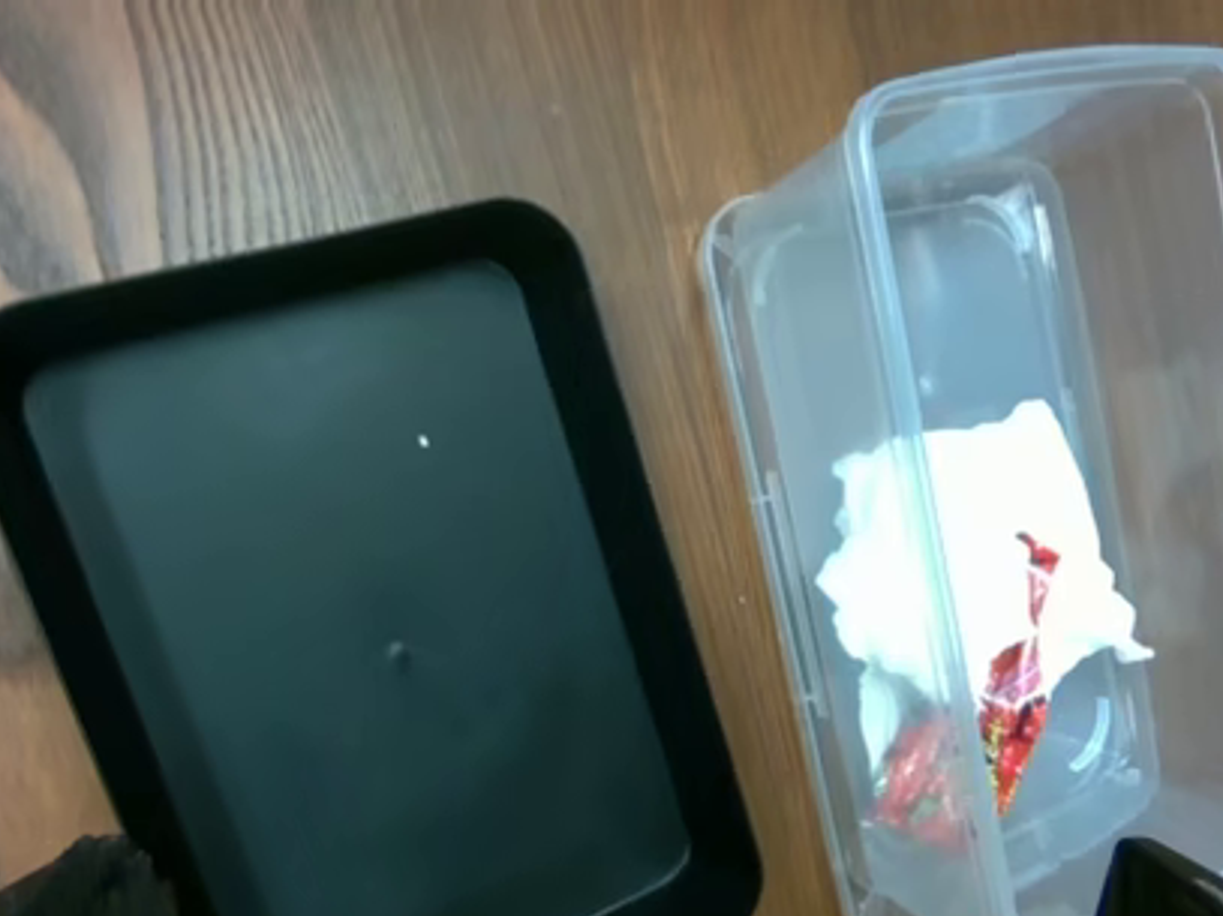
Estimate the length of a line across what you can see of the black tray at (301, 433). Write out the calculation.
Actual span ≈ 19.4 cm
Edges: (87, 735), (669, 563)
Span in pixels = √((669 - 87)² + (735 - 563)²) = 607 px
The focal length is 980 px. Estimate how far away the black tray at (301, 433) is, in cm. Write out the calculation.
Distance from the camera = focal length × actual span / span in pixels = 980 × 19.4 / 607 = 31.3 cm
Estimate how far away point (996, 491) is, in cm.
40.5
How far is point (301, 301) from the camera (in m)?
0.322
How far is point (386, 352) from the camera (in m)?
0.334
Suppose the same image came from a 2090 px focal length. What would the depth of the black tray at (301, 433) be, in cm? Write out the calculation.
Distance from the camera = focal length × actual span / span in pixels = 2090 × 19.4 / 607 = 66.8 cm
